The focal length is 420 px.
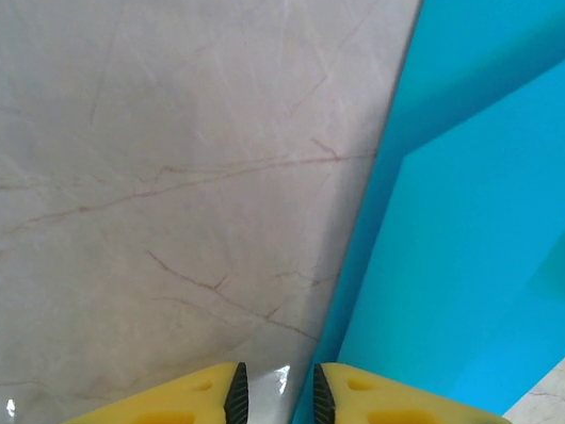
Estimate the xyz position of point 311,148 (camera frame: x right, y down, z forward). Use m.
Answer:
(0.006, -0.014, 0.093)

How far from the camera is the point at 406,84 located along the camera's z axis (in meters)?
0.10

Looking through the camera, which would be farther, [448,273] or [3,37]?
[448,273]

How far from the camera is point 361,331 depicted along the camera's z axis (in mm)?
104

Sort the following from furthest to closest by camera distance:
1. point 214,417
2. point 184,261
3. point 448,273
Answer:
point 448,273
point 184,261
point 214,417

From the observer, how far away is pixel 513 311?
122 millimetres

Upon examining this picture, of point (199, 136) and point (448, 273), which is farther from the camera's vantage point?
point (448, 273)

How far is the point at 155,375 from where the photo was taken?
0.09 m

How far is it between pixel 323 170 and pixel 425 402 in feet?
0.17

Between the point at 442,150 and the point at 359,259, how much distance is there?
3.3 centimetres

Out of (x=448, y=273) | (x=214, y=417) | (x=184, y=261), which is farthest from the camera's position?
(x=448, y=273)

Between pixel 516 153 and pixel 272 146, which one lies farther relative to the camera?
pixel 516 153

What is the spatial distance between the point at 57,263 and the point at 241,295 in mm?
38

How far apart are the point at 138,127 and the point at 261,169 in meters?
0.03

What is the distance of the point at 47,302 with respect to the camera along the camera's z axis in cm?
7.8

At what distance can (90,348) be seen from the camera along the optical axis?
82mm

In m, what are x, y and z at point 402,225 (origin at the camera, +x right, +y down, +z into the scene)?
(0.029, 0.003, 0.102)

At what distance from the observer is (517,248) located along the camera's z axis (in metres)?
0.12

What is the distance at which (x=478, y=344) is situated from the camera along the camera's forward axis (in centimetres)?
11.9

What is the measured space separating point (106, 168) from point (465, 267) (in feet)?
0.30

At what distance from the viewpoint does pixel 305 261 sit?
97 mm

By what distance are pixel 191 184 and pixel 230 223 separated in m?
0.01

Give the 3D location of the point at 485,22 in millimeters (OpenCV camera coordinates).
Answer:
(49, -46, 103)
